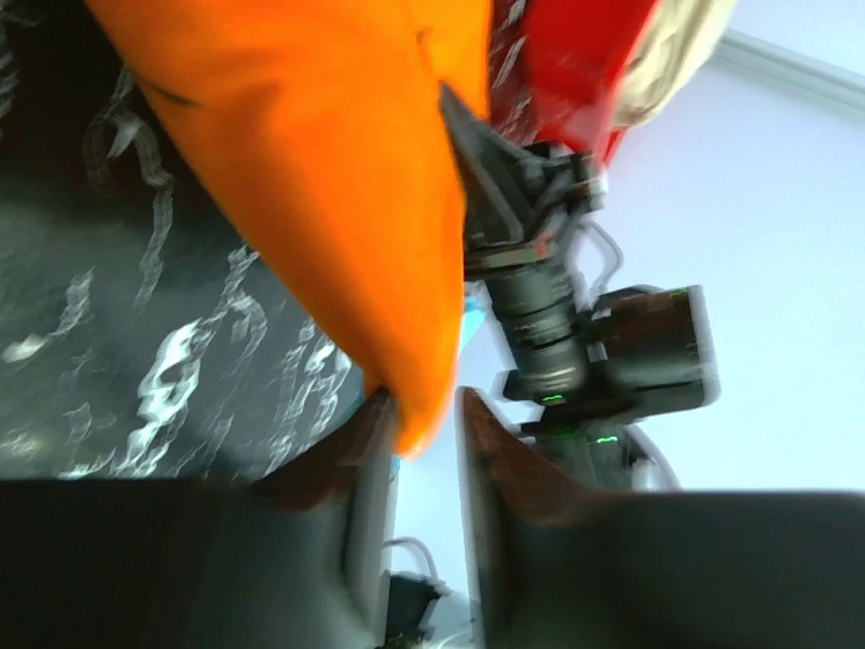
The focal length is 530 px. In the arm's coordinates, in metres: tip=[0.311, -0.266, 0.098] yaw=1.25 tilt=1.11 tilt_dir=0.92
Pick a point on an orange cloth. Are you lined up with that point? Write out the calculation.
Orange cloth: at (307, 125)
Going straight down, the gripper lands at: (180, 266)
Error right in the image ≈ 0.028 m
Error up in the image ≈ 0.055 m
Image right, in the arm's axes = (cos(yaw), sin(yaw)) = (cos(1.25), sin(1.25)) = (0.315, 0.949)
Image up, in the arm's axes = (-sin(yaw), cos(yaw)) = (-0.949, 0.315)
Move = error right × image right + error up × image up = 0.028 × (0.315, 0.949) + 0.055 × (-0.949, 0.315) = (-0.043, 0.044) m
Target = tip + move = (0.311, -0.266) + (-0.043, 0.044) = (0.268, -0.222) m
Length of the move = √((-0.043)² + 0.044²) = 0.062 m
Lined up (within 0.02 m)? 0.062 ≥ 0.02, so no
